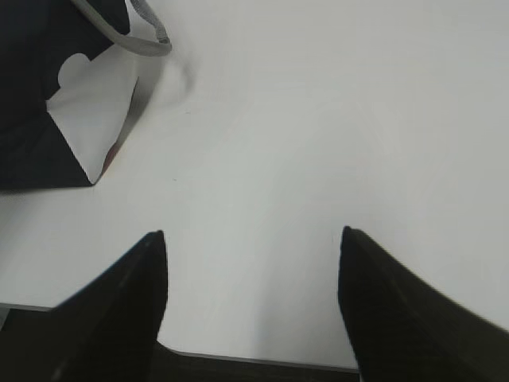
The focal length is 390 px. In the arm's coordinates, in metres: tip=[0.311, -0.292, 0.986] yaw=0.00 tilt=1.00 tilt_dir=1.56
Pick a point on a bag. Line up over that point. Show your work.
Bag: pixel (67, 60)
Where the gripper would land: (243, 363)
Offset right in the picture ≈ -0.161 m
Offset up in the picture ≈ 0.246 m
Picture right, in the arm's axes = (cos(yaw), sin(yaw)) = (cos(0.00), sin(0.00)) = (1.000, 0.000)
Picture up, in the arm's axes = (-sin(yaw), cos(yaw)) = (0.000, 1.000)
Move = offset right * picture right + offset up * picture up = -0.161 * (1.000, 0.000) + 0.246 * (0.000, 1.000) = (-0.161, 0.246) m
Goal = tip + move = (0.311, -0.292) + (-0.161, 0.246) = (0.150, -0.046) m
Length of the move = sqrt((-0.161)^2 + 0.246^2) = 0.294 m
Lined up already (within 0.02 m)? 0.294 >= 0.02, so no
